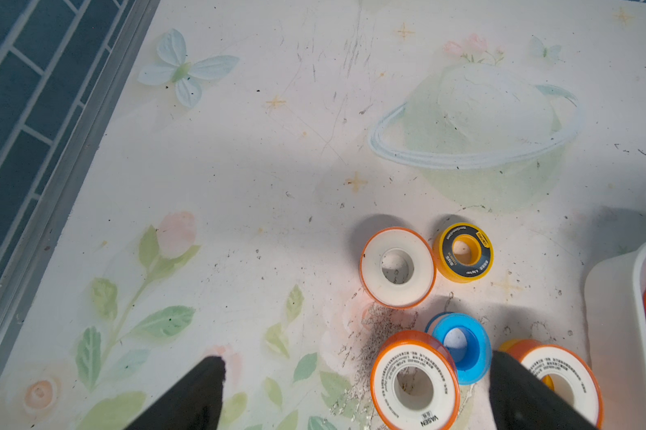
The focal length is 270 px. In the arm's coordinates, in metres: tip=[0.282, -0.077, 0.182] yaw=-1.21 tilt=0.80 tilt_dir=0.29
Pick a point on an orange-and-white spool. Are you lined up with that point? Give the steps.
Orange-and-white spool: pixel (414, 384)
Going straight down, the gripper lands at: (340, 323)
Error right in the image ≈ 0.068 m
Error up in the image ≈ -0.049 m
Image right, in the arm's axes = (cos(yaw), sin(yaw)) = (cos(-1.21), sin(-1.21)) = (0.353, -0.936)
Image up, in the arm's axes = (-sin(yaw), cos(yaw)) = (0.936, 0.353)
Move = error right × image right + error up × image up = 0.068 × (0.353, -0.936) + (-0.049) × (0.936, 0.353) = (-0.022, -0.081) m
New position = tip + move = (0.282, -0.077) + (-0.022, -0.081) = (0.260, -0.158) m
Distance to move = √((-0.022)² + (-0.081)²) = 0.084 m
Lined up (within 0.02 m)? 0.084 ≥ 0.02, so no
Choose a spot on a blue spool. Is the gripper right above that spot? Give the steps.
Blue spool: pixel (474, 359)
Going straight down, the gripper lands at: (340, 323)
Error right in the image ≈ 0.120 m
Error up in the image ≈ -0.028 m
Image right, in the arm's axes = (cos(yaw), sin(yaw)) = (cos(-1.21), sin(-1.21)) = (0.353, -0.936)
Image up, in the arm's axes = (-sin(yaw), cos(yaw)) = (0.936, 0.353)
Move = error right × image right + error up × image up = 0.120 × (0.353, -0.936) + (-0.028) × (0.936, 0.353) = (0.016, -0.122) m
New position = tip + move = (0.282, -0.077) + (0.016, -0.122) = (0.298, -0.199) m
Distance to move = √(0.016² + (-0.122)²) = 0.123 m
Lined up (within 0.02 m)? 0.123 ≥ 0.02, so no
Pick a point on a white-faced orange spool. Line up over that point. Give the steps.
White-faced orange spool: pixel (553, 362)
Going straight down, the gripper lands at: (340, 323)
Error right in the image ≈ 0.173 m
Error up in the image ≈ -0.027 m
Image right, in the arm's axes = (cos(yaw), sin(yaw)) = (cos(-1.21), sin(-1.21)) = (0.353, -0.936)
Image up, in the arm's axes = (-sin(yaw), cos(yaw)) = (0.936, 0.353)
Move = error right × image right + error up × image up = 0.173 × (0.353, -0.936) + (-0.027) × (0.936, 0.353) = (0.036, -0.171) m
New position = tip + move = (0.282, -0.077) + (0.036, -0.171) = (0.318, -0.248) m
Distance to move = √(0.036² + (-0.171)²) = 0.175 m
Lined up to begin with (within 0.02 m)? 0.175 ≥ 0.02, so no
